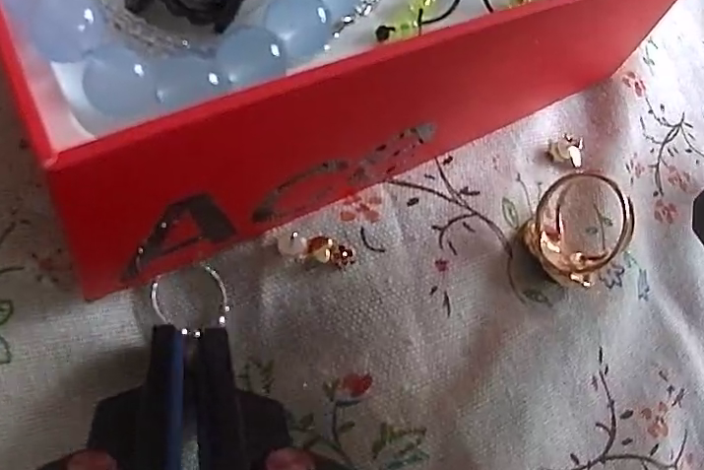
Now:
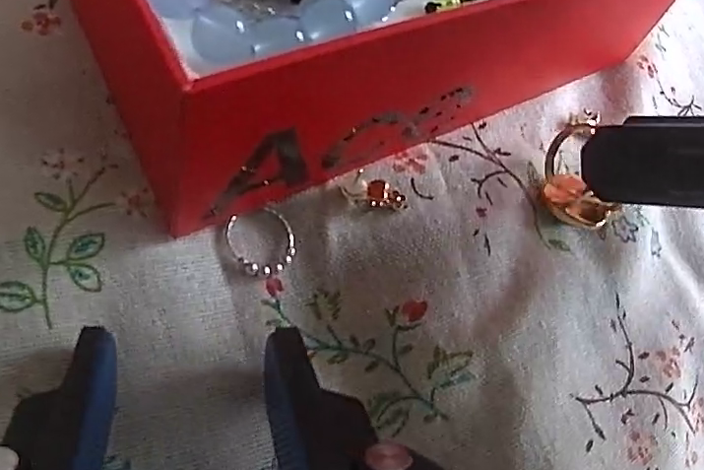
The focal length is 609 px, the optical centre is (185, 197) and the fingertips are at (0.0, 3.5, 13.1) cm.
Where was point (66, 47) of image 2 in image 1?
out of view
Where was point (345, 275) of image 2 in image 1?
[279, 344]
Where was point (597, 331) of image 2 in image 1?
[576, 391]
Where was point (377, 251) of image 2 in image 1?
[317, 316]
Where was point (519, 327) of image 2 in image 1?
[482, 398]
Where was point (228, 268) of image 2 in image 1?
[149, 337]
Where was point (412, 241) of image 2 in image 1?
[356, 305]
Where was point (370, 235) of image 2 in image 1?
[310, 298]
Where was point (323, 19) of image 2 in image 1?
[243, 55]
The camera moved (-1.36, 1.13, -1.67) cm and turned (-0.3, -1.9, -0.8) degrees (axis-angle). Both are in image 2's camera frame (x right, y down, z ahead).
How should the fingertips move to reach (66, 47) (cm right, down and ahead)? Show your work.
In image 1: out of view, so can't triangulate
Depth ≈ 16.0 cm
Right of the camera ≈ -3.3 cm
Down from the camera ≈ -4.1 cm
From the fingertips = (right, down, depth) - fingertips = (-3.3, -4.1, 16.0) - (0.0, 3.5, 13.1) = (-3.3, -7.6, 2.9) cm
Is that point where the fingertips would close? no
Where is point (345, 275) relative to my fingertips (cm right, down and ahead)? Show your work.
In image 1: (279, 344)
Lens distortion: small
Without the rotation = (279, 344) rotated by (0.3, 1.9, 0.8) degrees = (298, 343)
Disparity in y = 343 - 275 = 68 px
Pixels from centre = 343 - 197 = 146 px
Depth = (focal length · move down - pixels from centre · move ahead) / disparity = (609 · 1.13 - 146 · (-1.67)) / 68 = (688.17 - (-243.82)) / 68 = 931.99 / 68 = 13.7 cm
Right of the camera = (x - centre x) · depth / focal length = (345 - 185) · 13.7 / 609 = 3.6 cm
Down from the camera = (y - centre y) · depth / focal length = (275 - 197) · 13.7 / 609 = 1.8 cm
From the fingertips = (right, down, depth) - fingertips = (3.6, 1.8, 13.7) - (0.0, 3.5, 13.1) = (3.6, -1.7, 0.6) cm
Is that point where the fingertips would close? maybe
